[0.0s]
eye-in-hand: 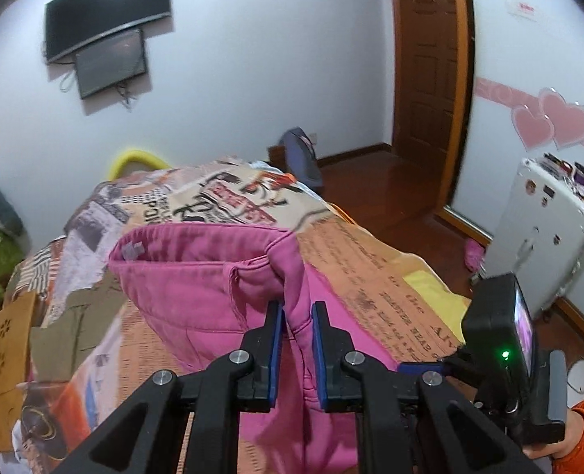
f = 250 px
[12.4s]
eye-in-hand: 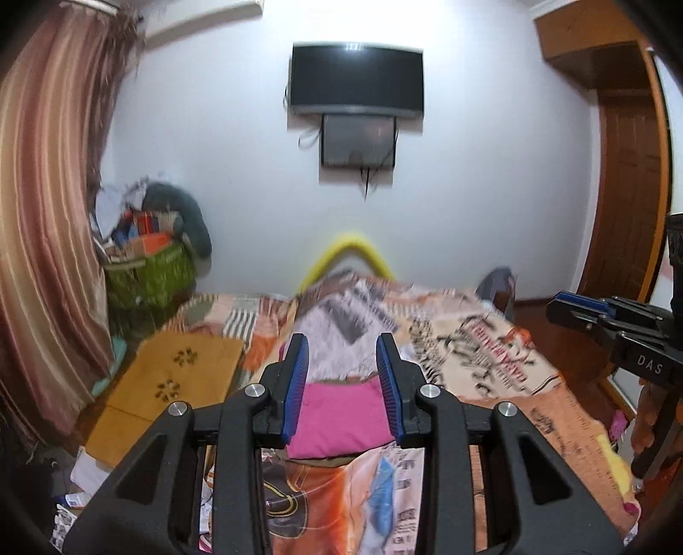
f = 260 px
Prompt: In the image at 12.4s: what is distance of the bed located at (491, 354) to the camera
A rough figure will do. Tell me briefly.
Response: Close to 59 cm.

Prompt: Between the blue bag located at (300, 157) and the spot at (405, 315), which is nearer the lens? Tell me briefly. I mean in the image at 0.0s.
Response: The spot at (405, 315) is closer to the camera.

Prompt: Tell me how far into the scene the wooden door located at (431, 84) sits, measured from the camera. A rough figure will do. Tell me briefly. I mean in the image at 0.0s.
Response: Looks like 146 cm.

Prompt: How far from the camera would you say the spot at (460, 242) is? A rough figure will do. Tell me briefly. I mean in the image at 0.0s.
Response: Estimated at 114 cm.

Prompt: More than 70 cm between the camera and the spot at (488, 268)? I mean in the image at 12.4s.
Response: Yes

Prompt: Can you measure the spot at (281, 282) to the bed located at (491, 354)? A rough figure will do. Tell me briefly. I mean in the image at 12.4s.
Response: It comes to 130 cm.

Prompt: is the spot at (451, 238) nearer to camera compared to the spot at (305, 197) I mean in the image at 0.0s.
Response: No

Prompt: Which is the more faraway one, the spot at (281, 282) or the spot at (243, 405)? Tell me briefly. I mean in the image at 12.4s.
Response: The spot at (281, 282) is further.

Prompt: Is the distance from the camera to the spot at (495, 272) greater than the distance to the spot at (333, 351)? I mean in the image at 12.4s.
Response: Yes

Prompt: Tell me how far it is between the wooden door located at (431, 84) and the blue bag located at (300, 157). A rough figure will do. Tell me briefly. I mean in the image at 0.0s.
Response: That's roughly 123 cm.

